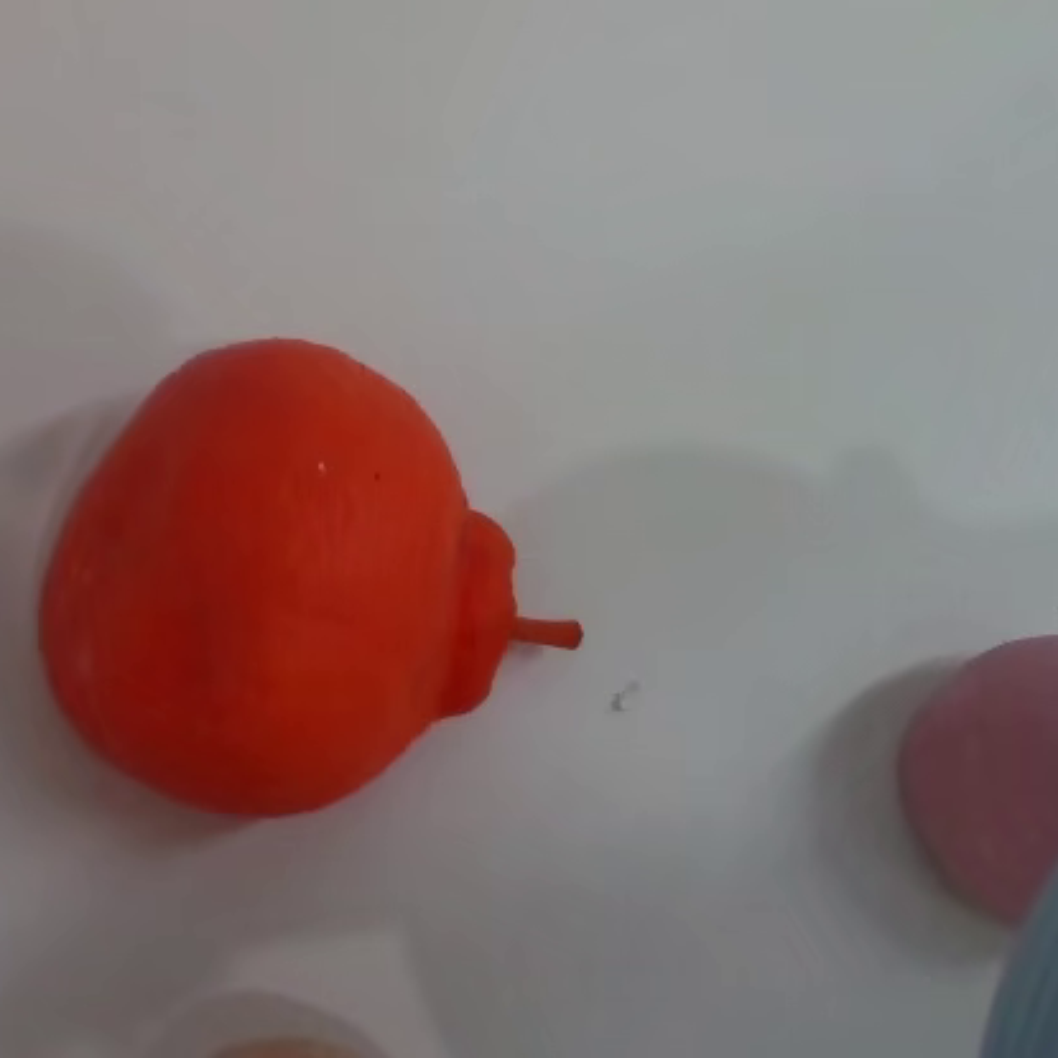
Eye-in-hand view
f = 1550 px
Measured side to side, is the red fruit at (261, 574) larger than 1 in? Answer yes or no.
Yes

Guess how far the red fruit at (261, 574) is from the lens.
24.8 cm or so.

